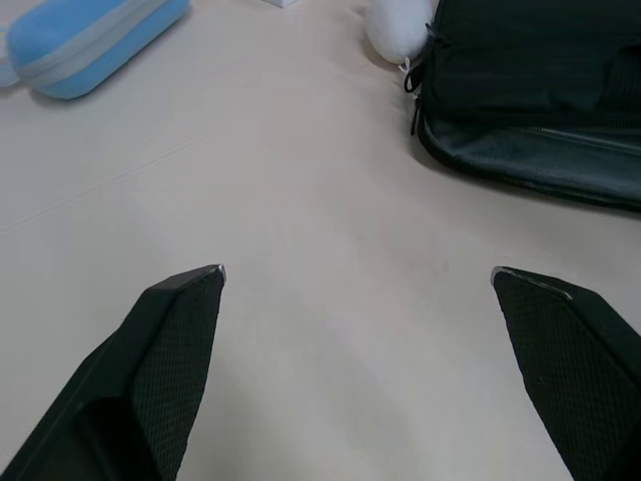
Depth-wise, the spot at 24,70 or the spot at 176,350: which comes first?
spot at 176,350
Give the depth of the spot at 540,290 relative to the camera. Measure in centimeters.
8.1
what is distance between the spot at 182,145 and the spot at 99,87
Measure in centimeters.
14.5
